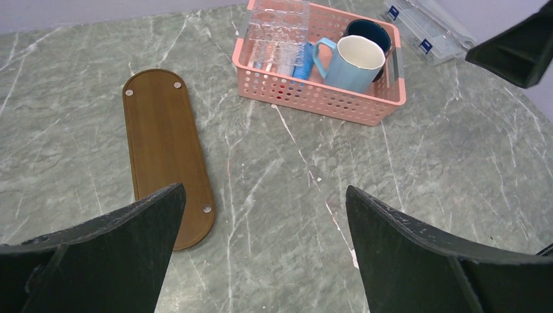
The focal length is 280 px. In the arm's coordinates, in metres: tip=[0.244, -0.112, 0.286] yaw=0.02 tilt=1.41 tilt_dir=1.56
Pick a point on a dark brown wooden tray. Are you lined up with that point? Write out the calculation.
Dark brown wooden tray: pixel (163, 140)
Where the gripper would land if lowered vertically: (235, 268)
Offset right in the image ≈ -0.126 m
Offset up in the image ≈ 0.174 m
Image right, in the arm's axes = (cos(yaw), sin(yaw)) = (cos(0.02), sin(0.02)) = (1.000, 0.020)
Image up, in the arm's axes = (-sin(yaw), cos(yaw)) = (-0.020, 1.000)
Move = offset right * image right + offset up * image up = -0.126 * (1.000, 0.020) + 0.174 * (-0.020, 1.000) = (-0.129, 0.171) m
Goal = tip + move = (0.244, -0.112) + (-0.129, 0.171) = (0.115, 0.059) m
Distance to move = sqrt((-0.129)^2 + 0.171^2) = 0.214 m
Lined up (within 0.02 m)? 0.214 >= 0.02, so no
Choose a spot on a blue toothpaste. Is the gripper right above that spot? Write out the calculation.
Blue toothpaste: pixel (302, 62)
Where the gripper would land if lowered vertically: (235, 268)
Offset right in the image ≈ 0.093 m
Offset up in the image ≈ 0.362 m
Image right, in the arm's axes = (cos(yaw), sin(yaw)) = (cos(0.02), sin(0.02)) = (1.000, 0.020)
Image up, in the arm's axes = (-sin(yaw), cos(yaw)) = (-0.020, 1.000)
Move = offset right * image right + offset up * image up = 0.093 * (1.000, 0.020) + 0.362 * (-0.020, 1.000) = (0.086, 0.364) m
Goal = tip + move = (0.244, -0.112) + (0.086, 0.364) = (0.330, 0.252) m
Distance to move = sqrt(0.086^2 + 0.364^2) = 0.374 m
Lined up (within 0.02 m)? 0.374 >= 0.02, so no
